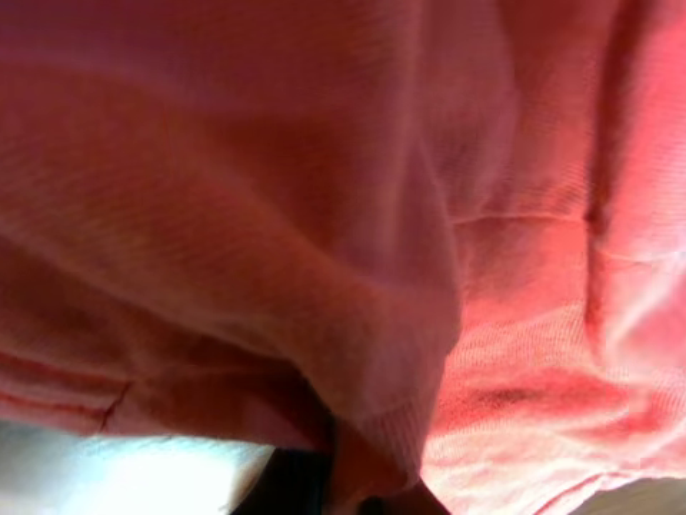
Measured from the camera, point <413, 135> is 7 centimetres away.
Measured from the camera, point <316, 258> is 7 centimetres away.
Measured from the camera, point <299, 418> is 8 centimetres away.
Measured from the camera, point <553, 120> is 8 centimetres away.
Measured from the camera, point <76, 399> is 7 centimetres away.
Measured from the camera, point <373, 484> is 6 centimetres away.
